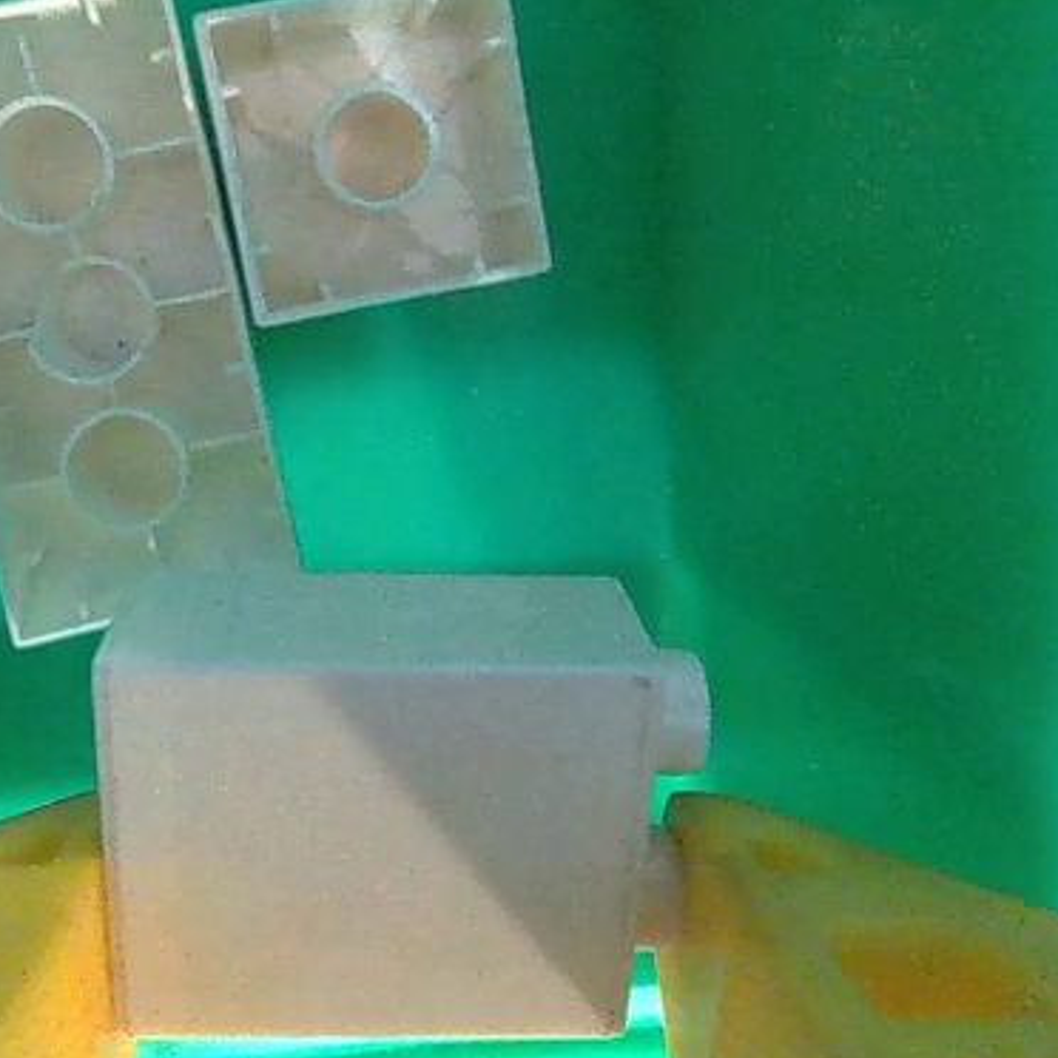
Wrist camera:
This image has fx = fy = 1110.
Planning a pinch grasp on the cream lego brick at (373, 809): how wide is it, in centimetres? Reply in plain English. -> To grasp the cream lego brick at (373, 809), the gripper must open about 3.9 cm.
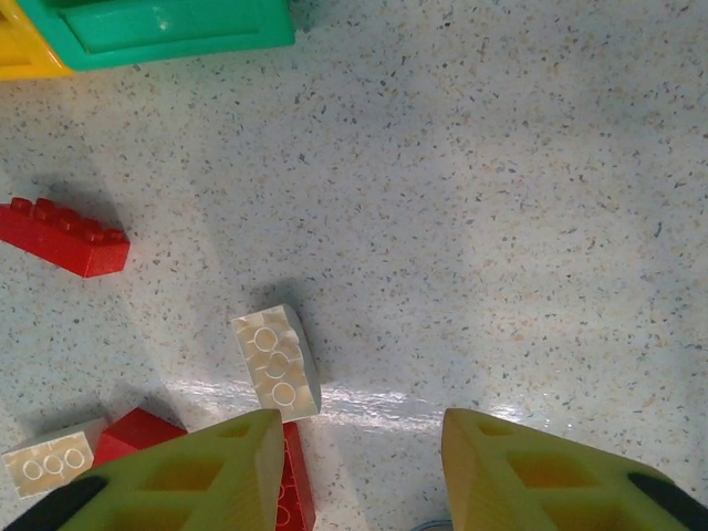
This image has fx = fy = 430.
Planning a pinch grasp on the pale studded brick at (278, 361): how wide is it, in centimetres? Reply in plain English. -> To grasp the pale studded brick at (278, 361), the gripper must open about 3.5 cm.
